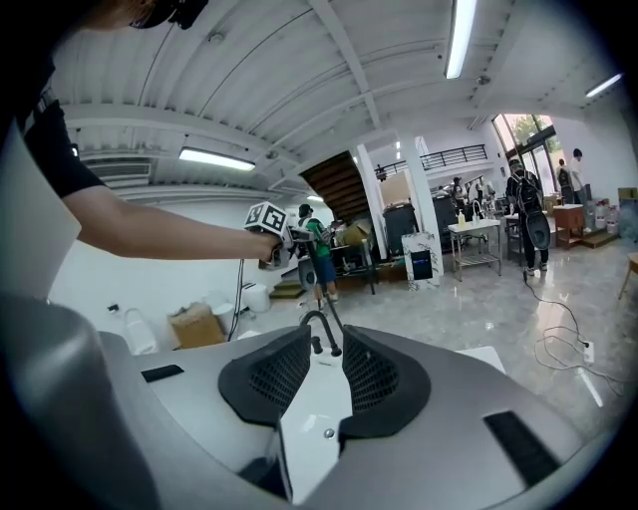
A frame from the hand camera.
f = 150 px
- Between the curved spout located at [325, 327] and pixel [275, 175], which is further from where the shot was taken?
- pixel [275, 175]
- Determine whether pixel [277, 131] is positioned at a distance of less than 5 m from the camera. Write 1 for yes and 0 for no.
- 1
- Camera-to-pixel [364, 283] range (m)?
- approximately 2.90 m
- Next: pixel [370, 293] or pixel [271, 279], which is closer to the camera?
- pixel [370, 293]
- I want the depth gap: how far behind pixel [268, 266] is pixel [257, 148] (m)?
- approximately 1.54 m
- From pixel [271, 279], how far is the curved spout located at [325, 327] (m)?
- approximately 3.54 m
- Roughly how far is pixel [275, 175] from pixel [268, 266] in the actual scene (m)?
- approximately 3.45 m
